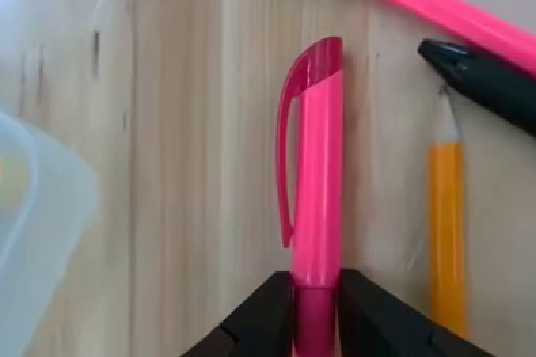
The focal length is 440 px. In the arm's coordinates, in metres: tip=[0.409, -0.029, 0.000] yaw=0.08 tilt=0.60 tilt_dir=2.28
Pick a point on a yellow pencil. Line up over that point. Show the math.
Yellow pencil: at (447, 232)
Spot straight below the gripper: (317, 293)
Error right in the image ≈ 0.031 m
Error up in the image ≈ 0.014 m
Image right, in the arm's axes = (cos(yaw), sin(yaw)) = (cos(0.08), sin(0.08)) = (0.997, 0.080)
Image up, in the arm's axes = (-sin(yaw), cos(yaw)) = (-0.080, 0.997)
Move = error right × image right + error up × image up = 0.031 × (0.997, 0.080) + 0.014 × (-0.080, 0.997) = (0.030, 0.016) m
Target = tip + move = (0.409, -0.029) + (0.030, 0.016) = (0.439, -0.013) m
Length of the move = √(0.030² + 0.016²) = 0.034 m
Already lined up (within 0.02 m)? 0.034 ≥ 0.02, so no
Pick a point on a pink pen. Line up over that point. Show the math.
Pink pen: at (314, 171)
Spot straight below the gripper: (317, 293)
Error right in the image ≈ 0.003 m
Error up in the image ≈ 0.029 m
Image right, in the arm's axes = (cos(yaw), sin(yaw)) = (cos(0.08), sin(0.08)) = (0.997, 0.080)
Image up, in the arm's axes = (-sin(yaw), cos(yaw)) = (-0.080, 0.997)
Move = error right × image right + error up × image up = 0.003 × (0.997, 0.080) + 0.029 × (-0.080, 0.997) = (0.001, 0.029) m
Target = tip + move = (0.409, -0.029) + (0.001, 0.029) = (0.410, 0.000) m
Length of the move = √(0.001² + 0.029²) = 0.029 m
Already lined up (within 0.02 m)? 0.029 ≥ 0.02, so no
